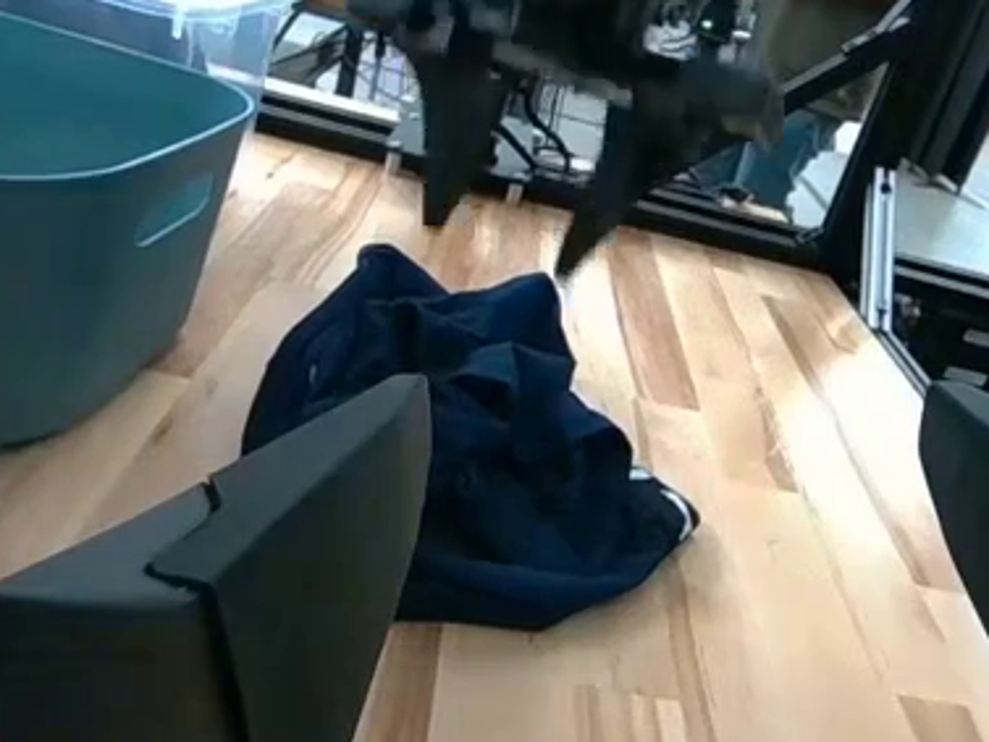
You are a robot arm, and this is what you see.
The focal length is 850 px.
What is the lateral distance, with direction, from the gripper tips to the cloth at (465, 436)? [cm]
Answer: 6.9 left
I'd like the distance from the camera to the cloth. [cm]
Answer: 36.2
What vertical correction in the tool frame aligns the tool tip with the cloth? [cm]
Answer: 12.9 down
